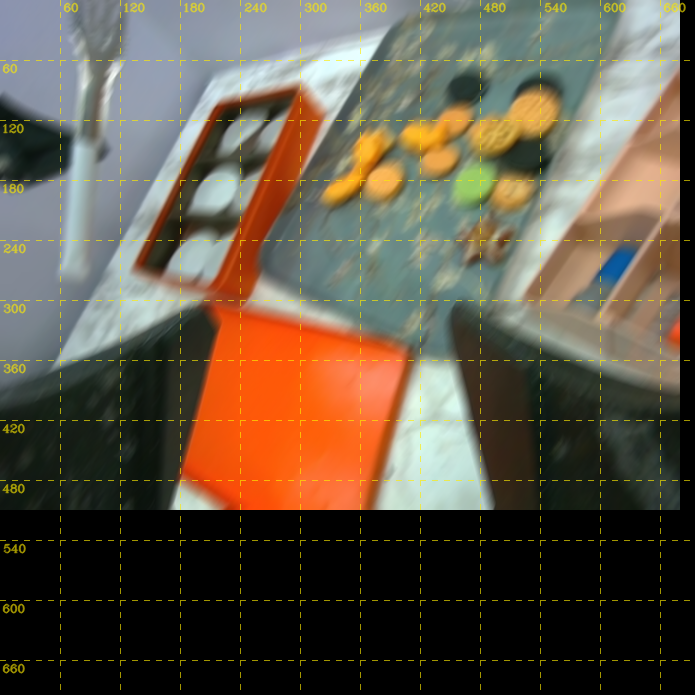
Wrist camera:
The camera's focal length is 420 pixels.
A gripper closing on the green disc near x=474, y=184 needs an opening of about 1.7 inches.
